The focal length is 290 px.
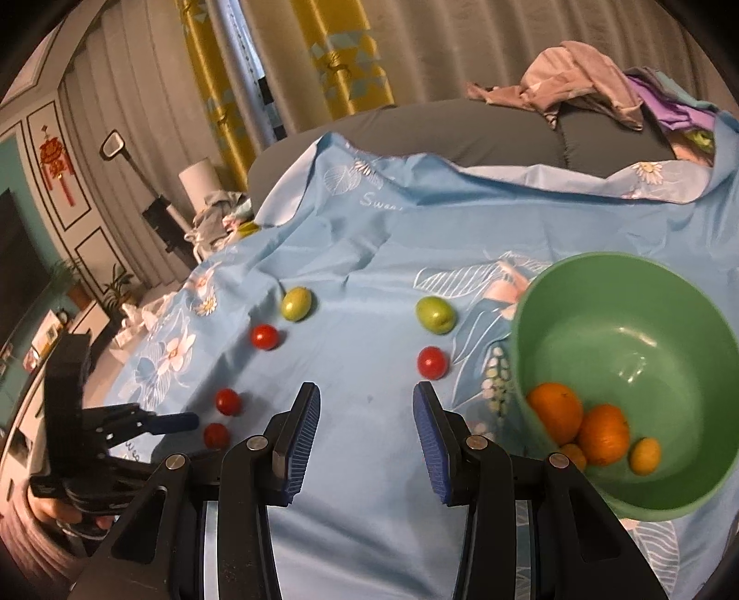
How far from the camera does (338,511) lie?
0.168 metres

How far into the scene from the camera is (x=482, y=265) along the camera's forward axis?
0.279 metres

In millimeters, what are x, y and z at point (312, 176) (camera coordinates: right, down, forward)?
(-126, -318, 579)

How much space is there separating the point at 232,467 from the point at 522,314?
0.173 metres

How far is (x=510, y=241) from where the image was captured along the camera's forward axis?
1.141 feet

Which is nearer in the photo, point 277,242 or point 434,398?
point 434,398

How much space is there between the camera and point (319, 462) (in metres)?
0.204

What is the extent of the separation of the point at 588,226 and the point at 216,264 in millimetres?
684

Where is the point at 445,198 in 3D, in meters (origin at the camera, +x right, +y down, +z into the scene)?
(0.145, -0.223, 0.493)

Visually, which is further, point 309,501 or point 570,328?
point 570,328

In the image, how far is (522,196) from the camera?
43.5 centimetres

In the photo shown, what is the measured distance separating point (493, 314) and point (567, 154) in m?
0.431

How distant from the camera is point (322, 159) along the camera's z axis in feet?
1.792

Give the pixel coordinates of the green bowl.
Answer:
[647,323]

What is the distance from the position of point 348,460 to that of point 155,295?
2.259 meters

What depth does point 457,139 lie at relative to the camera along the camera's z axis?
17.62 inches

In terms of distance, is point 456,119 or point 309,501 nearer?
point 309,501

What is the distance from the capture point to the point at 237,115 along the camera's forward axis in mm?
883
